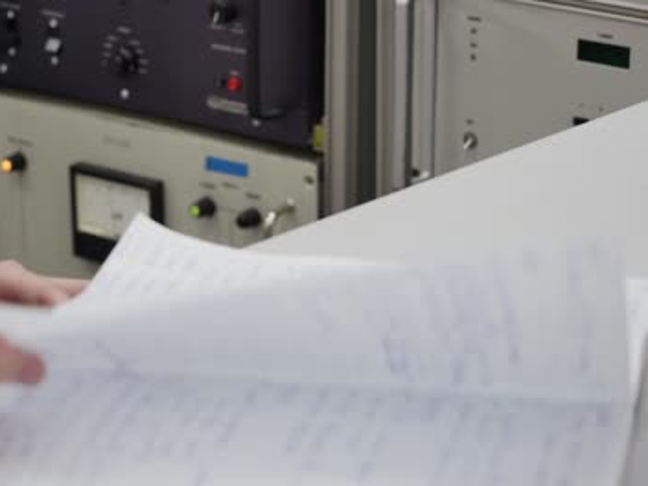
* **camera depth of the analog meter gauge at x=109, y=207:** 3.39 m
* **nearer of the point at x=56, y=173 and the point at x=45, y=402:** the point at x=45, y=402
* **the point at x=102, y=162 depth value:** 3.41 m
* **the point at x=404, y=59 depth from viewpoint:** 3.06 m
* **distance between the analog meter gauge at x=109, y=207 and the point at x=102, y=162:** 0.06 m
